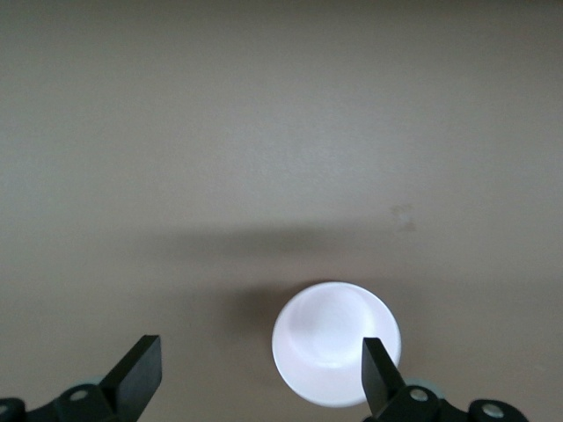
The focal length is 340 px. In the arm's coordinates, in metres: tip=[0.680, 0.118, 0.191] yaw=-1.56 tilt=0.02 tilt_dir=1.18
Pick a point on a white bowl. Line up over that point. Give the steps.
White bowl: pixel (321, 327)
Where the gripper would land: (277, 259)
Offset right in the picture ~ 0.045 m
Offset up in the picture ~ -0.073 m
Picture right, in the arm's axes = (cos(yaw), sin(yaw)) = (cos(-1.56), sin(-1.56)) = (0.011, -1.000)
Picture up, in the arm's axes = (-sin(yaw), cos(yaw)) = (1.000, 0.011)
Move = offset right * picture right + offset up * picture up = 0.045 * (0.011, -1.000) + (-0.073) * (1.000, 0.011) = (-0.073, -0.046) m
Goal = tip + move = (0.680, 0.118) + (-0.073, -0.046) = (0.607, 0.072) m
Length of the move = sqrt((-0.073)**2 + (-0.046)**2) = 0.086 m
Already lined up (within 0.02 m)? 0.086 >= 0.02, so no
